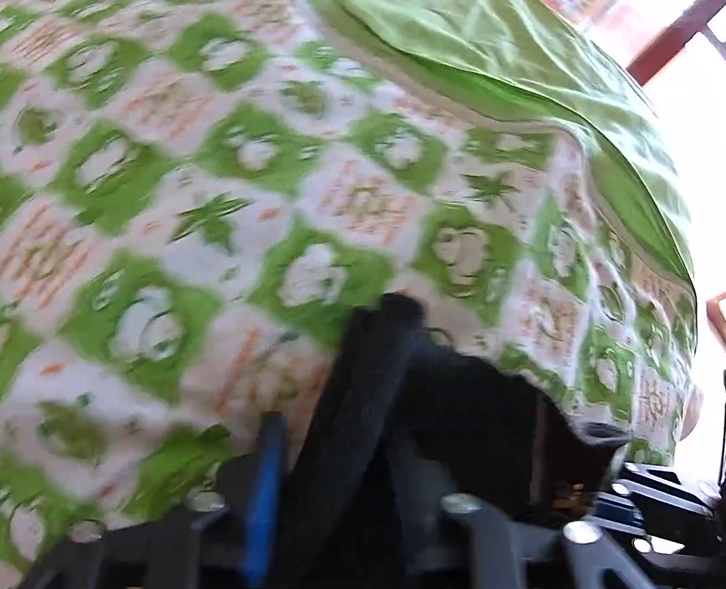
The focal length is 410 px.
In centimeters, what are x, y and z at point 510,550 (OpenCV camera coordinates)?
(2.8, 4.6, 6.0)

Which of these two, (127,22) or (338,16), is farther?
(338,16)

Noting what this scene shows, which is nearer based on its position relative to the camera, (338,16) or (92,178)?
(92,178)

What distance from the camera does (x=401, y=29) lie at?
0.708 feet

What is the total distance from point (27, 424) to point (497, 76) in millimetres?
288

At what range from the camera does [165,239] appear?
12.6 centimetres

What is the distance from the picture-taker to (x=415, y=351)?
12.5 centimetres

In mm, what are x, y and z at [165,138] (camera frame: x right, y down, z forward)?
(-76, -63, 139)

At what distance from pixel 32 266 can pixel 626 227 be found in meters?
0.307

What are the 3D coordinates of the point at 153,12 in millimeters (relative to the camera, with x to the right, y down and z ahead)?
(-107, -154, 157)

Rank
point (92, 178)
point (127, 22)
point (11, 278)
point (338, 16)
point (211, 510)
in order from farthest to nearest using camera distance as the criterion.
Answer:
point (338, 16), point (127, 22), point (92, 178), point (11, 278), point (211, 510)

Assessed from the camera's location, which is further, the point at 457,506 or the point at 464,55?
the point at 464,55

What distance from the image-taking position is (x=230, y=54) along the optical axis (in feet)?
0.532

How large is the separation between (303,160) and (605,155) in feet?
0.611

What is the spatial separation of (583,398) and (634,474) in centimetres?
4.7

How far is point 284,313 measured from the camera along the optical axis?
127 mm

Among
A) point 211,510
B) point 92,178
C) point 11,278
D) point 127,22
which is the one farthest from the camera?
point 127,22

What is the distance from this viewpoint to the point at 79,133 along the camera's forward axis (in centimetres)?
12.6

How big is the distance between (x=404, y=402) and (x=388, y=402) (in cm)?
1.3

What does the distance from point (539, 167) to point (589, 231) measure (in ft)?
0.156

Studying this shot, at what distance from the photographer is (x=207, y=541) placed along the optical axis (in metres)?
0.062

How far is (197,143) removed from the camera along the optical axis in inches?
5.61

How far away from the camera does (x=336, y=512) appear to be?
92 mm
